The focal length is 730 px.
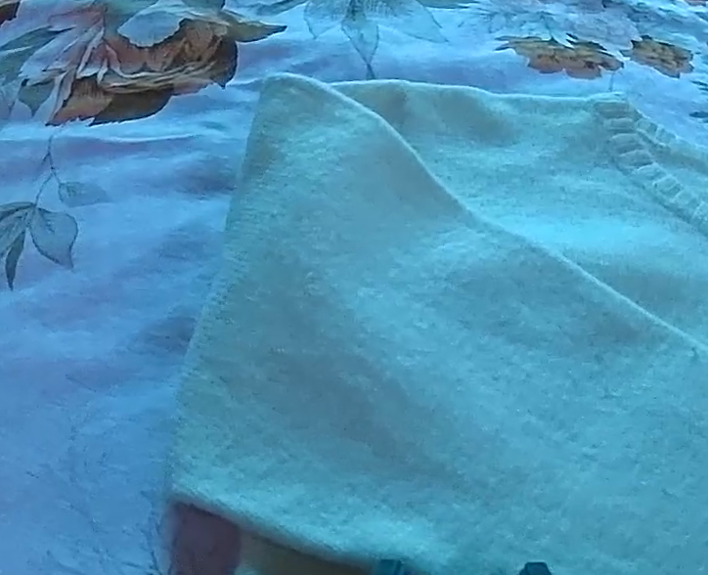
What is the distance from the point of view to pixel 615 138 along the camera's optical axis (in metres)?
0.29

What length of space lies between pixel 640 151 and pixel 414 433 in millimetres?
183

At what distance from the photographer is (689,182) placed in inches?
11.22

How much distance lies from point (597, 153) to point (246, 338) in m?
0.18

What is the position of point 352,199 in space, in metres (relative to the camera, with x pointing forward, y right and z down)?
(0.218, -0.001, -0.026)

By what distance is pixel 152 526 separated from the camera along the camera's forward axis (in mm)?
180

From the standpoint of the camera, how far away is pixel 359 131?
0.23m

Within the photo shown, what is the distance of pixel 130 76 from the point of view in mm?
329

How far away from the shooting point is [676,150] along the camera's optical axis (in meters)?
0.30

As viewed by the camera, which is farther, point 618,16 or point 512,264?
point 618,16

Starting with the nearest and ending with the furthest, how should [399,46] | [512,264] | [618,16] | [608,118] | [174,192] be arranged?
[512,264], [174,192], [608,118], [399,46], [618,16]

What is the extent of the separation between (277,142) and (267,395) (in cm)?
8.8

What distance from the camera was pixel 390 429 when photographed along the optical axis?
0.585 ft

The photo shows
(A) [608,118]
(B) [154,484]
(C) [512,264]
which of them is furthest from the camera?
(A) [608,118]

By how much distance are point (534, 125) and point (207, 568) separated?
0.719 ft

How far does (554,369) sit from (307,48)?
0.711ft

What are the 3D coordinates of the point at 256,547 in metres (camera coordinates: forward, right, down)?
(0.165, -0.025, 0.061)

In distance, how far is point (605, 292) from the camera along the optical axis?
0.21 m

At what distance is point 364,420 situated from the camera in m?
0.18

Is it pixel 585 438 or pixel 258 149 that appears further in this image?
pixel 258 149

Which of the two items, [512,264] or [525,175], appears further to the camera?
[525,175]

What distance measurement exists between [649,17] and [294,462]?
0.38 meters

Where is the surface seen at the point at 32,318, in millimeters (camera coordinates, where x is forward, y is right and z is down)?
(229, -109, 7)
